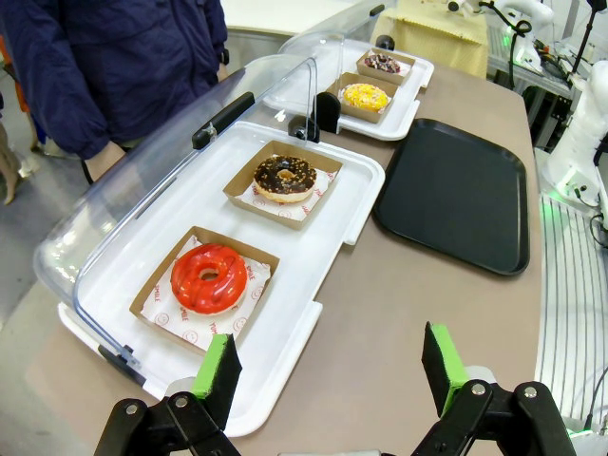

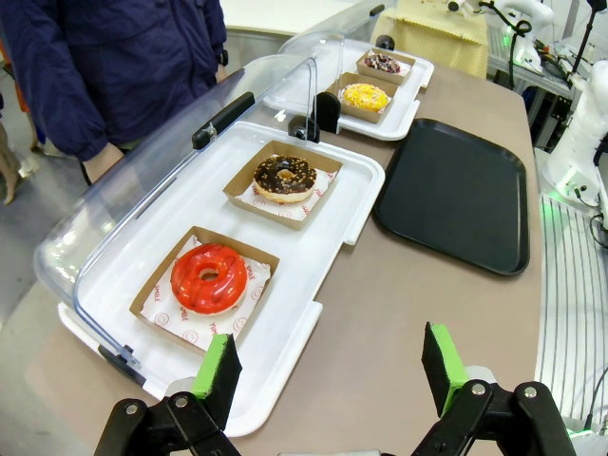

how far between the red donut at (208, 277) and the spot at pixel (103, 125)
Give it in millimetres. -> 349 millimetres
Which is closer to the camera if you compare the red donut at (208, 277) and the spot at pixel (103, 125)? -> The red donut at (208, 277)
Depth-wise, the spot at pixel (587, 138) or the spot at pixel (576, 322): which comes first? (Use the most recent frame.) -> The spot at pixel (576, 322)
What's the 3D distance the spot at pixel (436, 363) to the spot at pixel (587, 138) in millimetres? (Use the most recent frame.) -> 896 millimetres
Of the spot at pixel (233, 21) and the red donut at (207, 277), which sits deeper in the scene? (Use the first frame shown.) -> The spot at pixel (233, 21)
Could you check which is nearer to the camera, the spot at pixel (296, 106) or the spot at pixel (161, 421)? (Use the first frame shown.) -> The spot at pixel (161, 421)
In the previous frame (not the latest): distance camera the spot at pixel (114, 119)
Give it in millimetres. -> 548 millimetres
